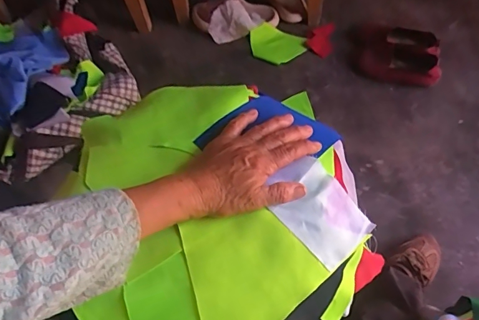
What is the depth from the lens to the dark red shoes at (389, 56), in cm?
111.9
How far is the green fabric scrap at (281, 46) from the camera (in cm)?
114.5
